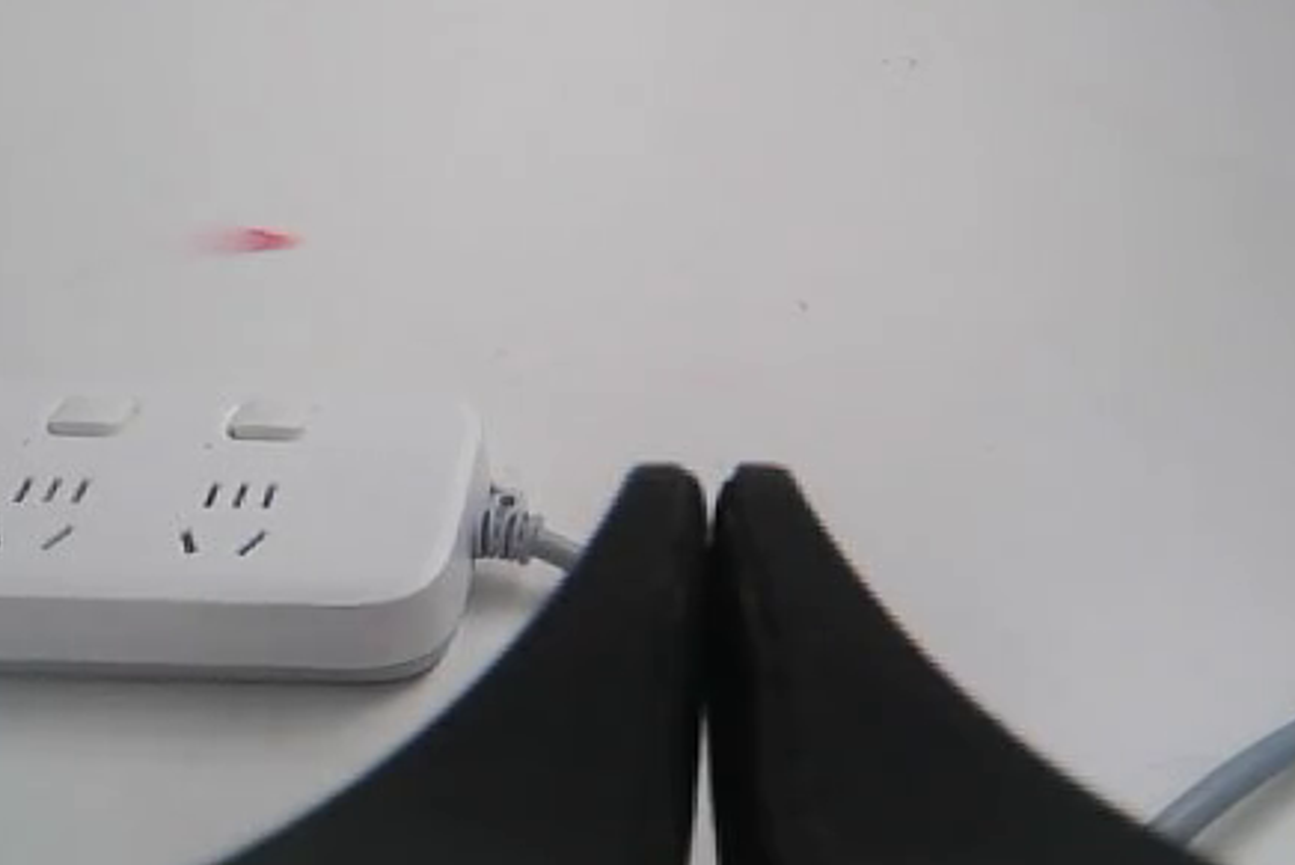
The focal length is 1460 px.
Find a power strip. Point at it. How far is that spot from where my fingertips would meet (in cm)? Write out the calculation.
Where the fingertips would meet: at (707, 648), depth ≈ 12.0 cm
Power strip: at (10, 527), depth ≈ 31.6 cm
Forward = object depth − fingertip depth = 31.6 − 12.0 = 19.6 cm
Right of the fingertips ≈ -14.7 cm
Down from the fingertips ≈ 2.9 cm
Total distance = √(forward² + right² + down²) = √(19.6² + (-14.7)² + 2.9²) = 24.7 cm
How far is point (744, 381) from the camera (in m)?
0.412
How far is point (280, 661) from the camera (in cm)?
31.6
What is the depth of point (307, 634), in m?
0.312
